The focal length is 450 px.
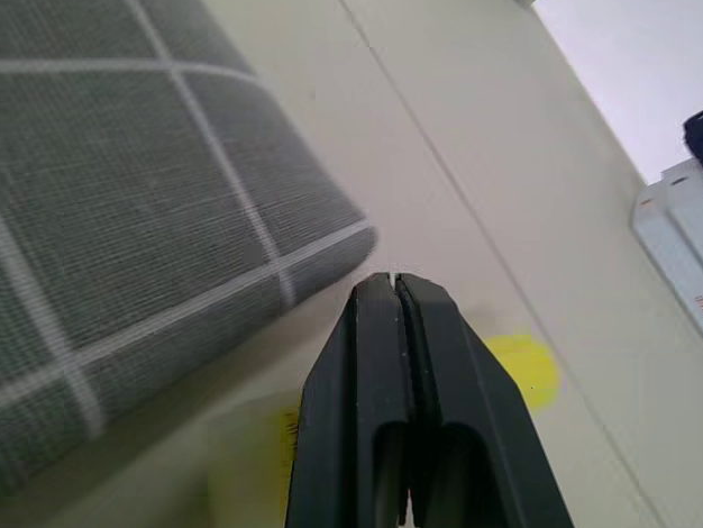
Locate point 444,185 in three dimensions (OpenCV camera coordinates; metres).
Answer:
(0.039, -0.033, 0.188)

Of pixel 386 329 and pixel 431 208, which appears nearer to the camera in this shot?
pixel 386 329

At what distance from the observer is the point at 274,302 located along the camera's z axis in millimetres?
93

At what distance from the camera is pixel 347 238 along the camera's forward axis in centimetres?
11.2

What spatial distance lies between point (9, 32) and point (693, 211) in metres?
0.407

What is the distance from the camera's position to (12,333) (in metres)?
0.062

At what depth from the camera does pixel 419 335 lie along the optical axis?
71 millimetres

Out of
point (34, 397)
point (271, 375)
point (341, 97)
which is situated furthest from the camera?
point (341, 97)

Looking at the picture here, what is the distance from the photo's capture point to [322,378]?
6.6 cm

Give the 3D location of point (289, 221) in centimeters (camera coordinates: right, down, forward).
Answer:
(-1.4, -0.9, 10.0)

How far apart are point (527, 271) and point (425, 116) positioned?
0.279ft

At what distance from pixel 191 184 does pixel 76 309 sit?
0.109 ft

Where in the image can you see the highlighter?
(519, 370)

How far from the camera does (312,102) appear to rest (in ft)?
0.500

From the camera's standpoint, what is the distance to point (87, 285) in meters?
0.070

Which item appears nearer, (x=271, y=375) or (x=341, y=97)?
(x=271, y=375)

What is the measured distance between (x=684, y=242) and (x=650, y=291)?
0.059m

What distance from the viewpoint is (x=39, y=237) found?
6.9 centimetres
